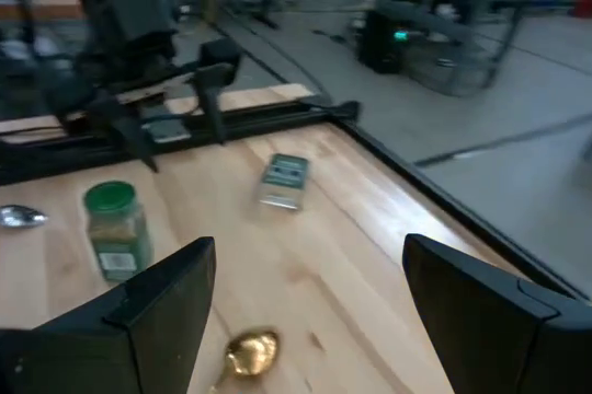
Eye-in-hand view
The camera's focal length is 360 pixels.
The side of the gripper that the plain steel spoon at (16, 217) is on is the left.
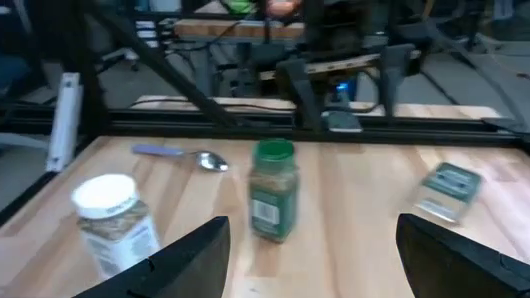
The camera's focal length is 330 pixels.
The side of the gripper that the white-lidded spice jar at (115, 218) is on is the left.
